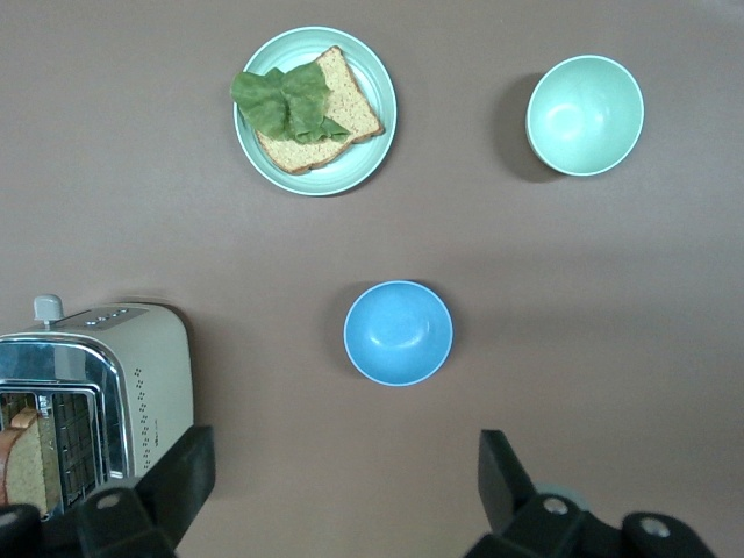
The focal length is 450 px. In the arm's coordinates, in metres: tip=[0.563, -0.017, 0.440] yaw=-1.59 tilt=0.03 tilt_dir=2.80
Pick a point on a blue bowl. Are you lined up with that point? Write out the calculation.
Blue bowl: pixel (399, 322)
Going straight down, the gripper lands at: (370, 295)
Gap right in the picture ≈ 0.038 m
Gap up in the picture ≈ -0.038 m
Picture right, in the arm's axes = (cos(yaw), sin(yaw)) = (cos(-1.59), sin(-1.59)) = (-0.019, -1.000)
Picture up, in the arm's axes = (-sin(yaw), cos(yaw)) = (1.000, -0.019)
Move = gap right × picture right + gap up × picture up = 0.038 × (-0.019, -1.000) + (-0.038) × (1.000, -0.019) = (-0.039, -0.037) m
Target = tip + move = (0.563, -0.017) + (-0.039, -0.037) = (0.524, -0.054) m
Distance to move = √((-0.039)² + (-0.037)²) = 0.054 m
Lined up (within 0.02 m)? 0.054 ≥ 0.02, so no
